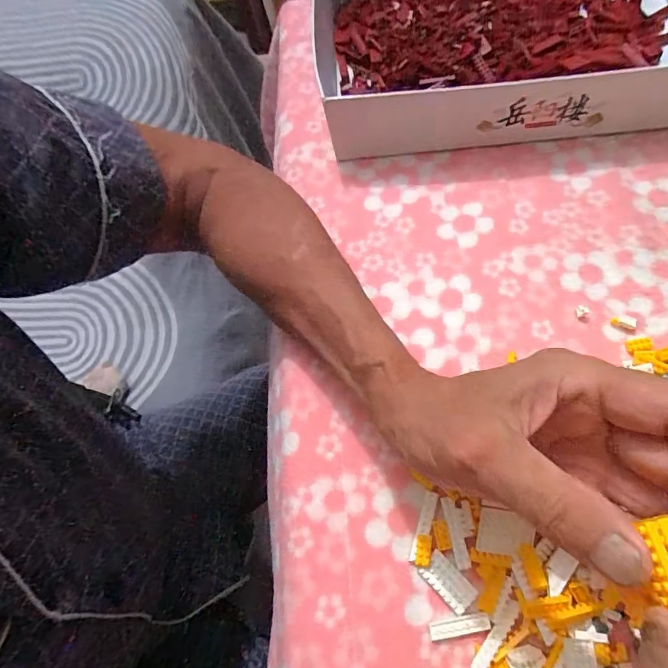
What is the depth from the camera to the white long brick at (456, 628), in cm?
23.0
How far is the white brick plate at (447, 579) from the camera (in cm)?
23.6
